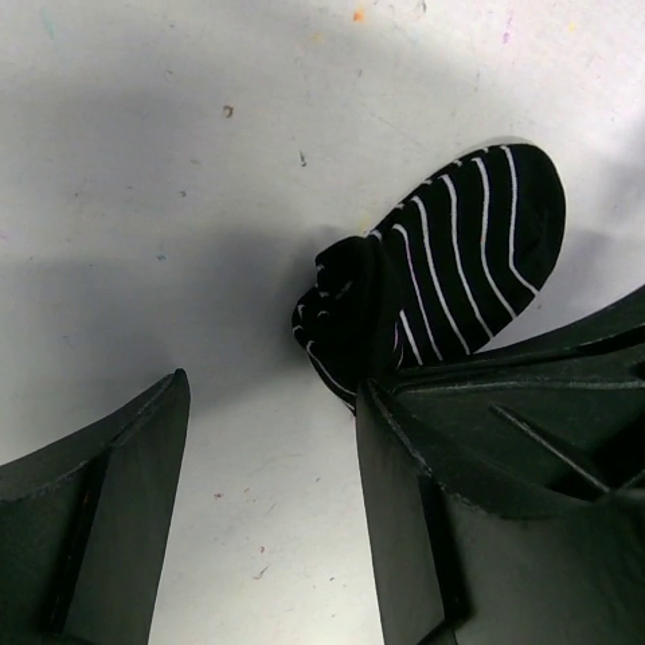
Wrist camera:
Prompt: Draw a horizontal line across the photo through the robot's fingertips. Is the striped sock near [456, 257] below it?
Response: No.

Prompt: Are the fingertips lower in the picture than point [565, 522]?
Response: No.

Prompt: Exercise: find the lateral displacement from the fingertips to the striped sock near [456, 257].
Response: My estimate is 0.063 m to the right.

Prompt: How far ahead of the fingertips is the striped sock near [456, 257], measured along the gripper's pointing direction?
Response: That'd be 0.056 m.

